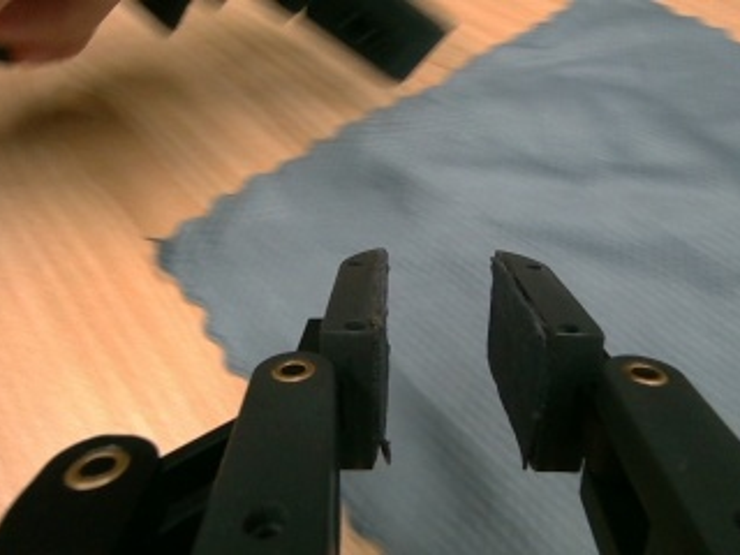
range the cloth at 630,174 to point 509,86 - 0.062 m.
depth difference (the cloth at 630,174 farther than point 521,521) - 0.057 m.
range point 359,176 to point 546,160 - 0.068 m.
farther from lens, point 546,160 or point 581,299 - Point 546,160.
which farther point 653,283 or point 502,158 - Point 502,158.
